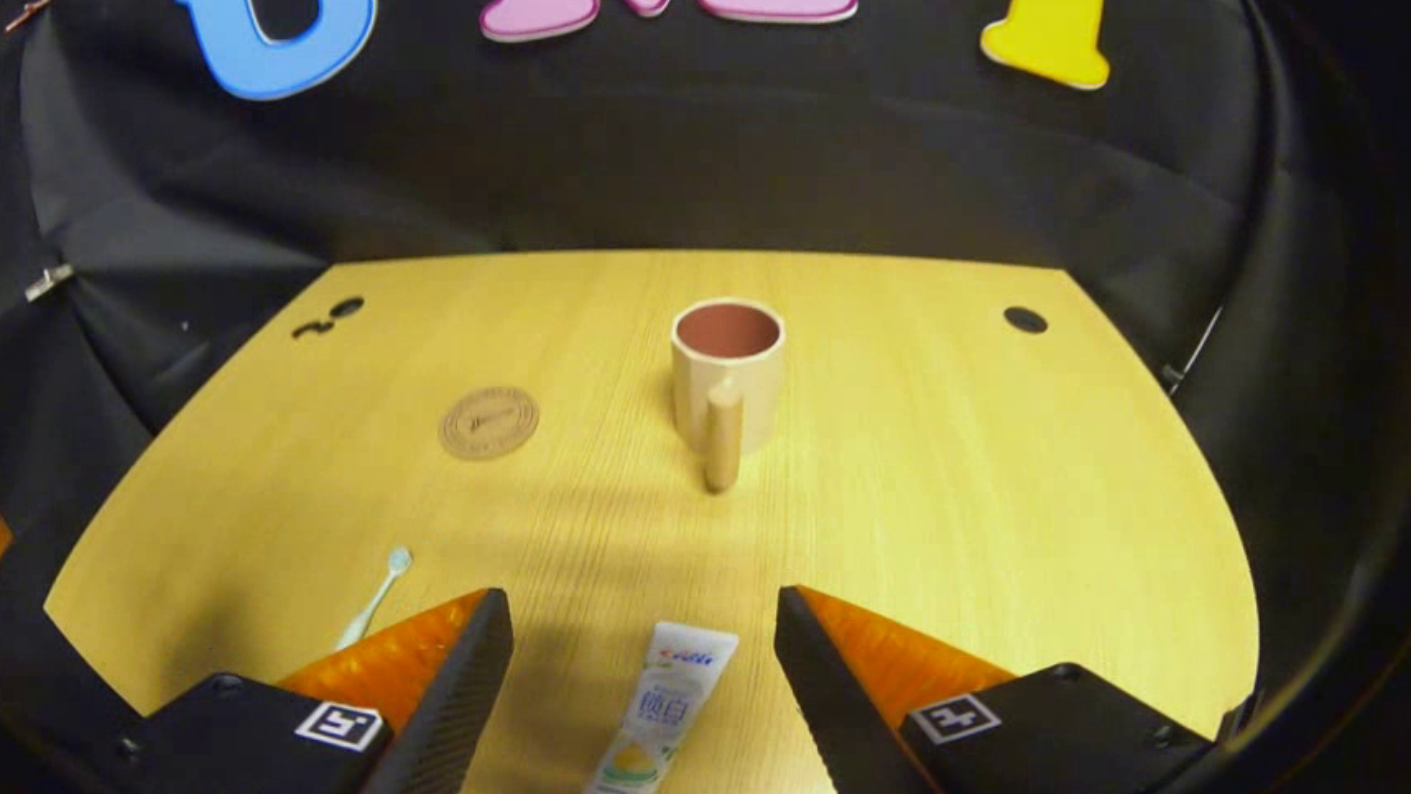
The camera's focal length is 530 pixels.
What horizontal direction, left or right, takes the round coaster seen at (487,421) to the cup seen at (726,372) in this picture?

Right.

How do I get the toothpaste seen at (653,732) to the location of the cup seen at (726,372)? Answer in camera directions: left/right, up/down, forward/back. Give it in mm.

Right 47 millimeters, up 212 millimeters and forward 114 millimeters.

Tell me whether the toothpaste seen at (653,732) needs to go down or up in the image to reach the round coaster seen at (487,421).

Up.

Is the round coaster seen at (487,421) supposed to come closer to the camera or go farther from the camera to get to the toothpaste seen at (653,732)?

Closer.

